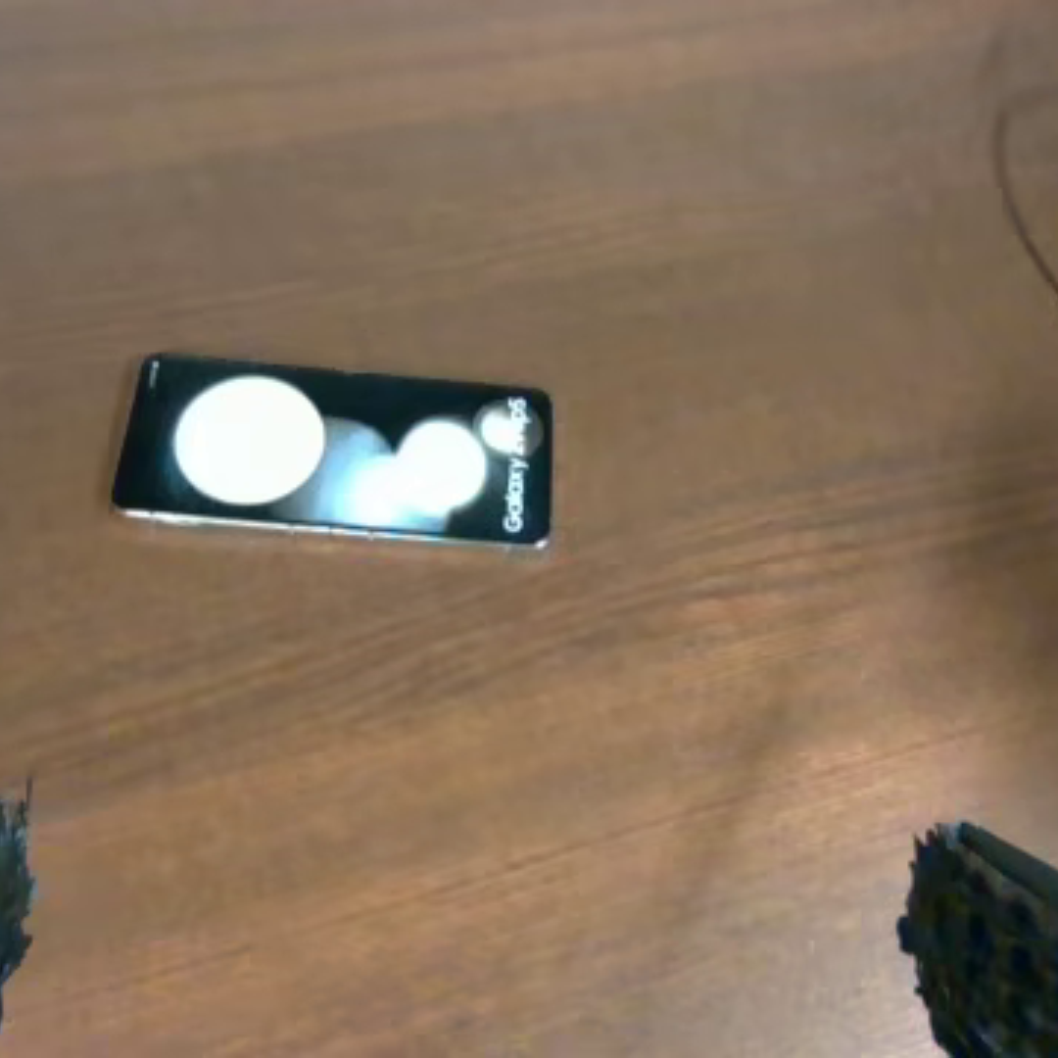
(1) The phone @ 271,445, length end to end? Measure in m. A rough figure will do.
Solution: Somewhere around 0.16 metres.
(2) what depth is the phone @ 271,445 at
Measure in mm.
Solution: It's roughly 369 millimetres from the lens.
